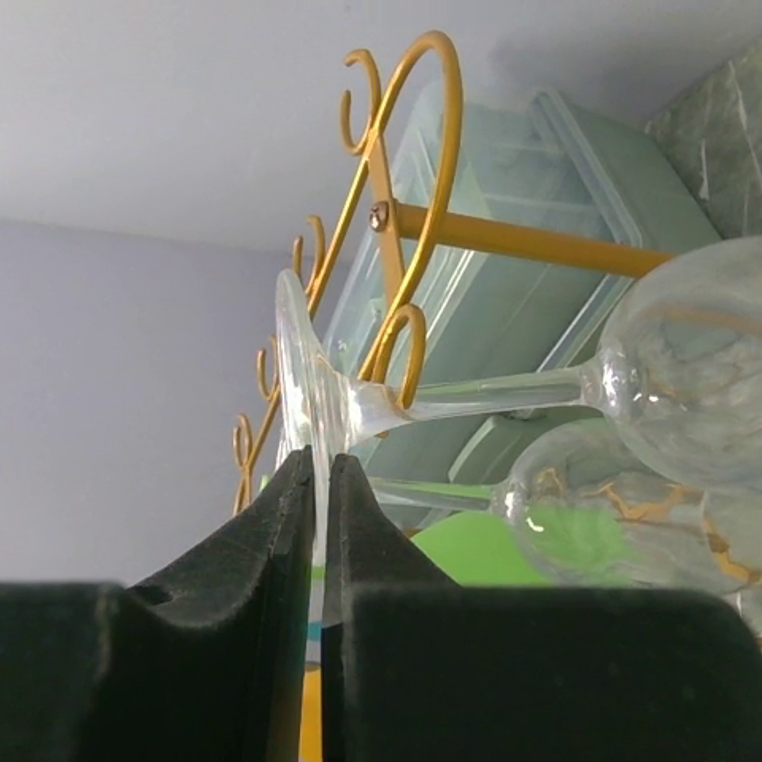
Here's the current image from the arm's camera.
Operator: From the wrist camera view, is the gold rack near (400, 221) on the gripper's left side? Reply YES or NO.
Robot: NO.
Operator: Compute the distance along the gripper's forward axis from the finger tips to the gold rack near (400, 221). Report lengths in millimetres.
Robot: 84
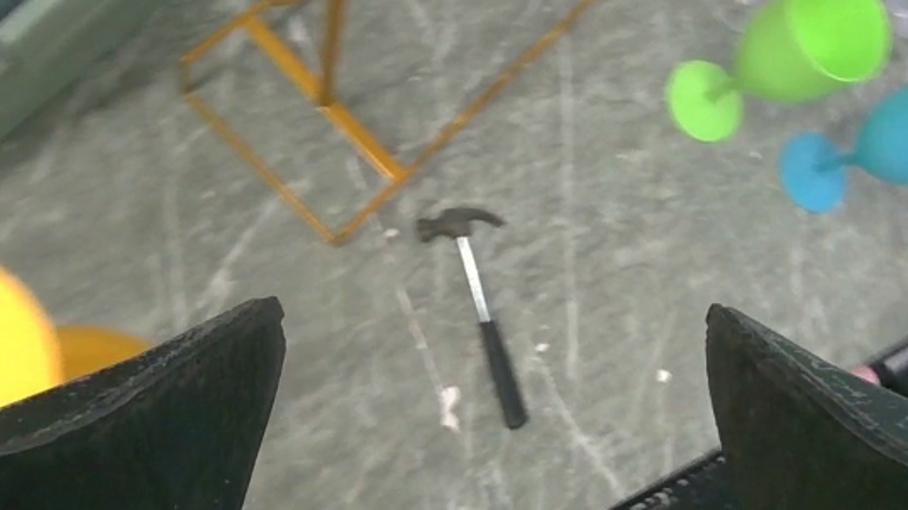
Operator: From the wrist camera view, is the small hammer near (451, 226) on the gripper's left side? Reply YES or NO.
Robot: YES.
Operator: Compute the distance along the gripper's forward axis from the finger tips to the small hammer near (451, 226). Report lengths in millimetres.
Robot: 263
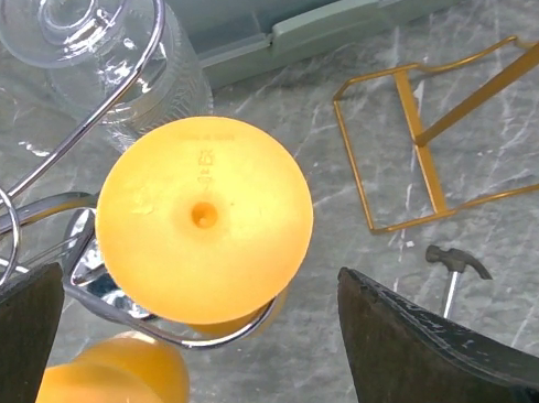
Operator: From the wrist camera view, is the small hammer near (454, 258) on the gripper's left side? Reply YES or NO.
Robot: NO.
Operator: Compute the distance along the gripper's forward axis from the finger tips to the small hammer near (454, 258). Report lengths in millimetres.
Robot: 193
